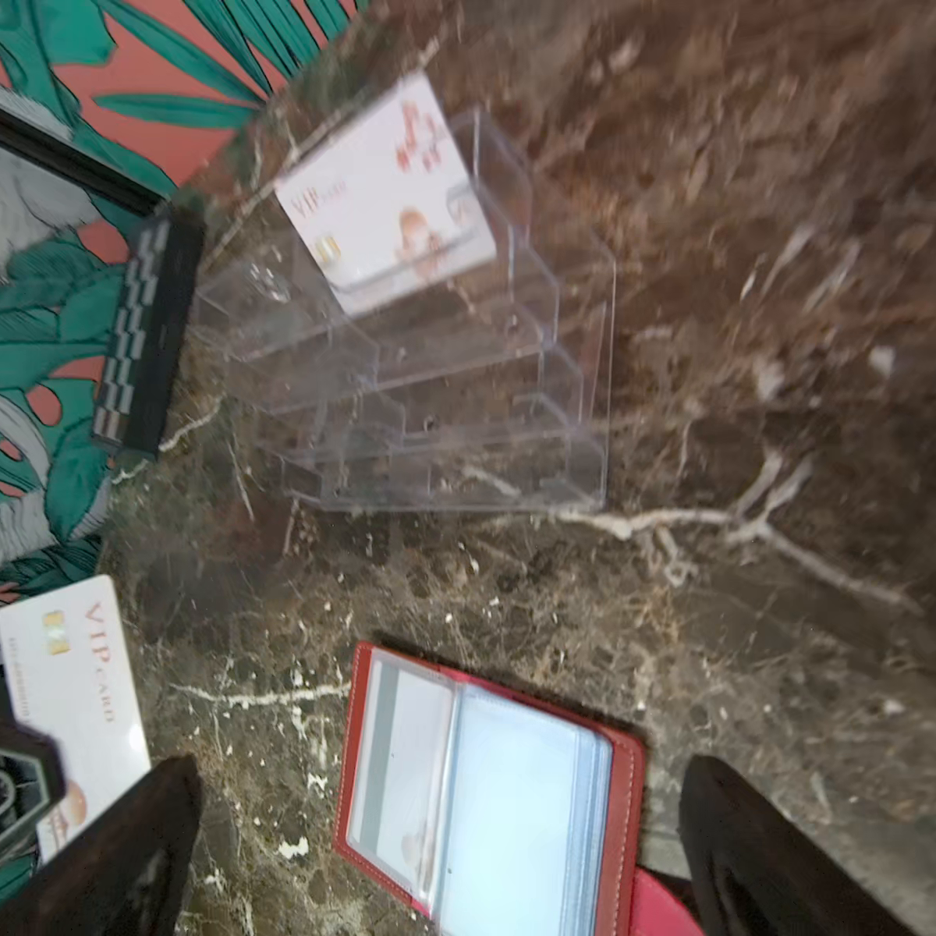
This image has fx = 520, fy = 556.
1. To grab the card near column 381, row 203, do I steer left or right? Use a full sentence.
The card near column 381, row 203 is positioned to the gripper's left.
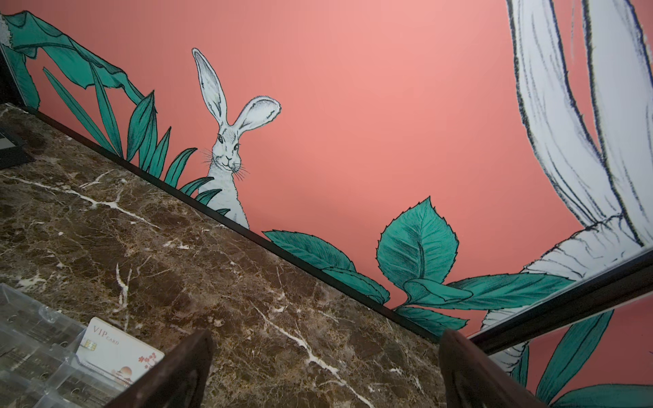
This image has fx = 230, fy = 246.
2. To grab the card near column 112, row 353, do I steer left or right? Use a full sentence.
The card near column 112, row 353 is positioned to the gripper's left.
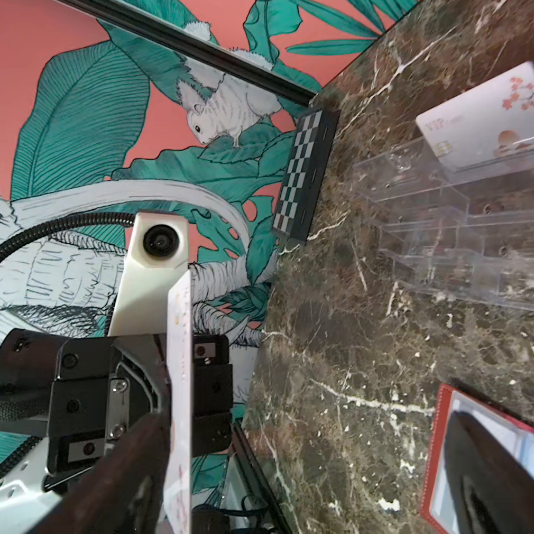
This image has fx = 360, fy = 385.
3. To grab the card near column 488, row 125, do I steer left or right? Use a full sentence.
The card near column 488, row 125 is positioned to the gripper's right.
